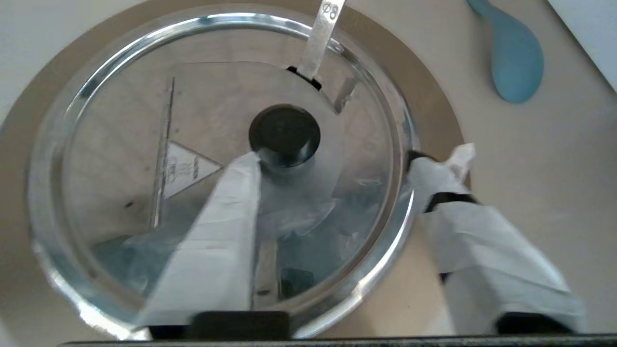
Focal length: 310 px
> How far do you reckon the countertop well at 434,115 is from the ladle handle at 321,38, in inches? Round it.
roughly 4 in
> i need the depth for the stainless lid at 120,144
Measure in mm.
roughly 206 mm
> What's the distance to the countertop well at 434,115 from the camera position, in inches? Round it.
roughly 9 in
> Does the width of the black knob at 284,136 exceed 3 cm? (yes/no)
yes
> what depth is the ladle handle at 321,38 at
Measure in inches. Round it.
roughly 8 in
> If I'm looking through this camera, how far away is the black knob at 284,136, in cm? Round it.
roughly 19 cm
